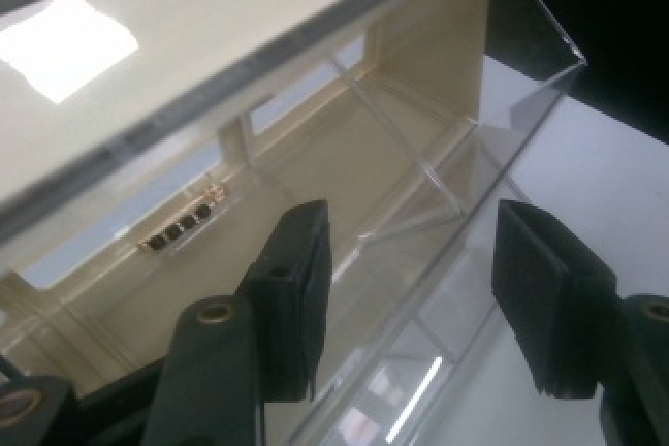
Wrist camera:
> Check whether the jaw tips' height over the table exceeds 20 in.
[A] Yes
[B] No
B
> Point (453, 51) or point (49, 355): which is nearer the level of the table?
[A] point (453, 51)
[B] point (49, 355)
B
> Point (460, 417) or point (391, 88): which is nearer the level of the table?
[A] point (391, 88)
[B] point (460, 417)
B
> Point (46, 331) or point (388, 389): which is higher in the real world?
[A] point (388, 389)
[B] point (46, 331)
B
